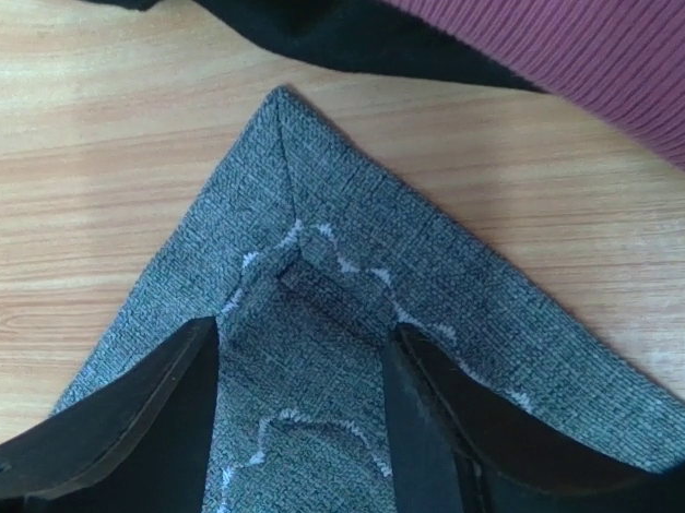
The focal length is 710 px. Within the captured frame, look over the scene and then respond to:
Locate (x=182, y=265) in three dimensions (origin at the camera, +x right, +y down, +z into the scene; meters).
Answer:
(-0.037, 0.002, 0.162)

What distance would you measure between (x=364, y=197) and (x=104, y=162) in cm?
6.5

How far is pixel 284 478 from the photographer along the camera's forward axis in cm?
15.9

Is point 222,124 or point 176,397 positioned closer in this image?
point 176,397

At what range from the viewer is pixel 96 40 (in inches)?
6.54

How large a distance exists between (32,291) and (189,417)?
8.1 centimetres

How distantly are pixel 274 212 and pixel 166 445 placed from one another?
0.228ft

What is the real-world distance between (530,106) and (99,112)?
9.9 centimetres

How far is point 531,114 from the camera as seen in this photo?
0.478 feet

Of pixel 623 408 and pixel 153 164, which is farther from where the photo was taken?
pixel 153 164

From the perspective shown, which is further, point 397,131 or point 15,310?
point 15,310

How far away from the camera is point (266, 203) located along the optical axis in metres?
0.157

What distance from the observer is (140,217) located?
0.166 m

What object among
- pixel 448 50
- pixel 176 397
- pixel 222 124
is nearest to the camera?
pixel 176 397

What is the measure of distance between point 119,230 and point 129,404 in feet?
0.260

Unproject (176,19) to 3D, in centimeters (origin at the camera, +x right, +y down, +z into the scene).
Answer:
(-3.9, -5.5, 16.1)

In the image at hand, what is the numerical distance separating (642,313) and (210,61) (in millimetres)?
107

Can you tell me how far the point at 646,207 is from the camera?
14.2 cm

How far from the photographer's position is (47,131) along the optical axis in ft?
0.559

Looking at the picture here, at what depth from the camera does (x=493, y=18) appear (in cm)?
10.3

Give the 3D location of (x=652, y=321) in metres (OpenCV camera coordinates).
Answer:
(0.061, 0.013, 0.143)

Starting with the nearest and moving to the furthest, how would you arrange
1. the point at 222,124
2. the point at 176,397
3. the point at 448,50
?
the point at 176,397, the point at 448,50, the point at 222,124

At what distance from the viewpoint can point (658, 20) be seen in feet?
0.311
